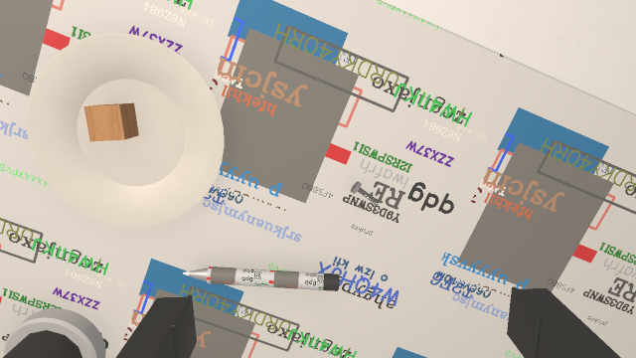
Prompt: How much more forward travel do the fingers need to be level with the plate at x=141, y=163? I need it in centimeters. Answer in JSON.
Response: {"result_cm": 25.6}

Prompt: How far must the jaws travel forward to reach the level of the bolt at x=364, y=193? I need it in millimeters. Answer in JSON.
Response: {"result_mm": 253}

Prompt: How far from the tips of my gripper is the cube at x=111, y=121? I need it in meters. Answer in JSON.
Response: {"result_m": 0.291}

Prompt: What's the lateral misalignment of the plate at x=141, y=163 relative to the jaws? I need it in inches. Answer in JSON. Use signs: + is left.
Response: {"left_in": 6.7}

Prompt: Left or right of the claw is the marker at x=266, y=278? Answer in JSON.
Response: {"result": "left"}

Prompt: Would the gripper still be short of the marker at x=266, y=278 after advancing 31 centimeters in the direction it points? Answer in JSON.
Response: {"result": false}

